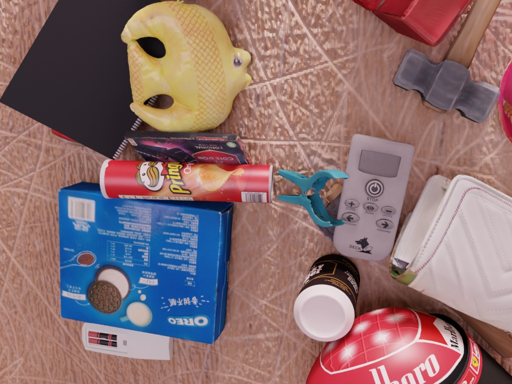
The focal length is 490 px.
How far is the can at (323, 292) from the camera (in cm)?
62.0
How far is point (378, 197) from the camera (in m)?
0.58
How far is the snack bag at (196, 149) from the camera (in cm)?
64.4
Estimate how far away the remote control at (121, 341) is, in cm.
74.6
